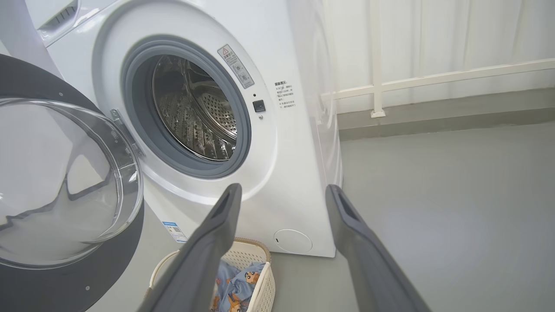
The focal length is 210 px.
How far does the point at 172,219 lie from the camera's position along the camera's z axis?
726 millimetres

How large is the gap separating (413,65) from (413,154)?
0.504 m

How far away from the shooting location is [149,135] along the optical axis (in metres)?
0.567

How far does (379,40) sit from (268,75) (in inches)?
37.98

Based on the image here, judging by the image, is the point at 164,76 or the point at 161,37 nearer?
the point at 161,37

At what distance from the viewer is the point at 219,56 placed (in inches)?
15.37

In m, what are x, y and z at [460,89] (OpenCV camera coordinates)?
(0.992, -0.444, 1.108)

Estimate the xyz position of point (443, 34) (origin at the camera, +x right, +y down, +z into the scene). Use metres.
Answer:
(0.797, -0.652, 0.974)

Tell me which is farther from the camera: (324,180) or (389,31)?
(389,31)

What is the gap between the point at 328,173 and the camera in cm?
52.7

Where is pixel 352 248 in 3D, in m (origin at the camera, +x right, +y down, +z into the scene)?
(0.028, 0.028, 0.077)

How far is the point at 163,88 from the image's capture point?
2.063 ft

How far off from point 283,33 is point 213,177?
38.2 cm

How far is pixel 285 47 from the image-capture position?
0.333 m

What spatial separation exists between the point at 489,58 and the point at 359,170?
812 millimetres

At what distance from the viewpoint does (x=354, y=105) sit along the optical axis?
126.5cm

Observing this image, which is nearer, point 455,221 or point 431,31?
point 455,221

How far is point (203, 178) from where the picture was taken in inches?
23.25

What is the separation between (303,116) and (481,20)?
1.139 m

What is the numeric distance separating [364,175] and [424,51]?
72.3 centimetres

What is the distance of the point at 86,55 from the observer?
1.496ft

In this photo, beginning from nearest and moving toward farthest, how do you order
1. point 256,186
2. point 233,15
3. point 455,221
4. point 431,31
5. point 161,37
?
point 233,15 → point 161,37 → point 256,186 → point 455,221 → point 431,31

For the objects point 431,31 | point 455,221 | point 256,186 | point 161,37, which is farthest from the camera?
point 431,31
